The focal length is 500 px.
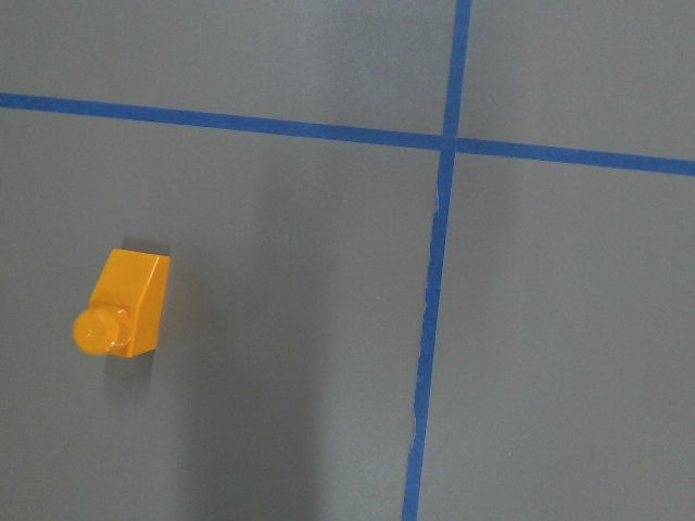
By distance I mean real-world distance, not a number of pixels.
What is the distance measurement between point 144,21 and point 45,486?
32.1cm

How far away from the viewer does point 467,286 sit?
1.094ft

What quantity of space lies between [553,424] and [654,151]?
0.19m

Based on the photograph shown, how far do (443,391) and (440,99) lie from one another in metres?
0.20

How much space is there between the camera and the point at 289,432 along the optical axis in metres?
0.33

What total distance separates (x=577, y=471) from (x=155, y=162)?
34.7cm

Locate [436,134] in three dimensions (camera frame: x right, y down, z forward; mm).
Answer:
(58, -84, 336)

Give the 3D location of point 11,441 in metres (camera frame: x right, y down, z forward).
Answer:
(-0.226, 0.123, 0.335)

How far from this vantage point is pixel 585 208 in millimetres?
333

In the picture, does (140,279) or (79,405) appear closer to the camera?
(140,279)

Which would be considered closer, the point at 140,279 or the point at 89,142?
the point at 140,279

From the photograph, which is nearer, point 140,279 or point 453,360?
point 140,279

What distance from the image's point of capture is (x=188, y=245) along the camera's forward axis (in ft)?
1.11

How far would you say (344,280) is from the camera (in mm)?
335

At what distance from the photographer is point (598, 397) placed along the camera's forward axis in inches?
12.99

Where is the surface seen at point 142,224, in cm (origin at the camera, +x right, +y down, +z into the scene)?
(-13.9, -2.3, 33.8)

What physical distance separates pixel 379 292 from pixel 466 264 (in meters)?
0.06

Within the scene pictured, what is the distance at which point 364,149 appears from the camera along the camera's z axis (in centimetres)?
33.7

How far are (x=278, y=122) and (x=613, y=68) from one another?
0.745ft

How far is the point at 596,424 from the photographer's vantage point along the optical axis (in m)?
0.33

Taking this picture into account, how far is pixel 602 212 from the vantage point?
1.093ft
